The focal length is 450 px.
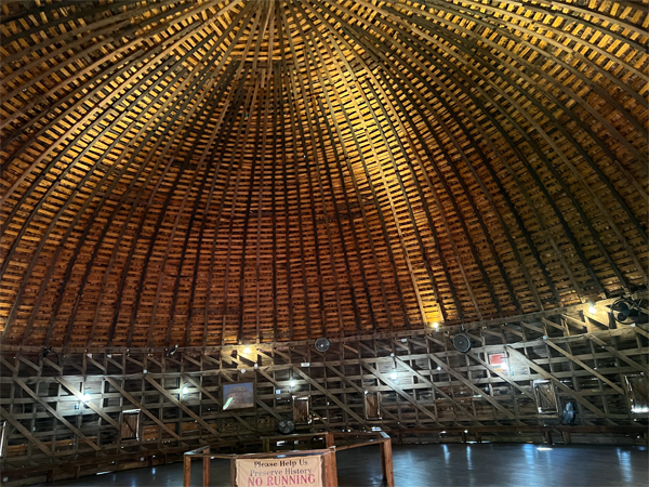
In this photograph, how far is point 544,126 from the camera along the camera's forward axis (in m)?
12.9

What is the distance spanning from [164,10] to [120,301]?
10.9 metres

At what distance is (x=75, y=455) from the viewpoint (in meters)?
15.7

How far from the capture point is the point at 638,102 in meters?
10.8

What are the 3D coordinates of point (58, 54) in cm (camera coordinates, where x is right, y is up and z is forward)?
(-626, 445, 1050)

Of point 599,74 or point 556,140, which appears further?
point 556,140

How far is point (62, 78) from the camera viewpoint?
11367mm

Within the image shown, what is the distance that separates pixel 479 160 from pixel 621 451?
971 centimetres

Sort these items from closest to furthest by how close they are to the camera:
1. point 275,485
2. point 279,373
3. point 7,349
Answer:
point 275,485
point 7,349
point 279,373

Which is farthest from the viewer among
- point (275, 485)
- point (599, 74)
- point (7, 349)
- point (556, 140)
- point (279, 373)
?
point (279, 373)

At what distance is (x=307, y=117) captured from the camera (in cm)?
1450

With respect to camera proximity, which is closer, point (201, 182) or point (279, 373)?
point (201, 182)

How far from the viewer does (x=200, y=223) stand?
677 inches

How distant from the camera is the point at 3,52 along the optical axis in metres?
10.0

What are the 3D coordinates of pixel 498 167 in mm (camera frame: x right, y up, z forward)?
(5644, 2479, 14484)

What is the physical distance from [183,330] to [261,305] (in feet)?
11.1

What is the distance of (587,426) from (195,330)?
14943 mm

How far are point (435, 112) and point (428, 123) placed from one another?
0.47 m

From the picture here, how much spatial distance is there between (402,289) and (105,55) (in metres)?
12.9

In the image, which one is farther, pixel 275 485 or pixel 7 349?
pixel 7 349

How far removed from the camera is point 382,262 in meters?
17.9

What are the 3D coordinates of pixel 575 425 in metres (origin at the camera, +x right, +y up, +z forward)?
(8.53, -6.18, 15.11)

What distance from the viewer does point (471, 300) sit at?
681 inches
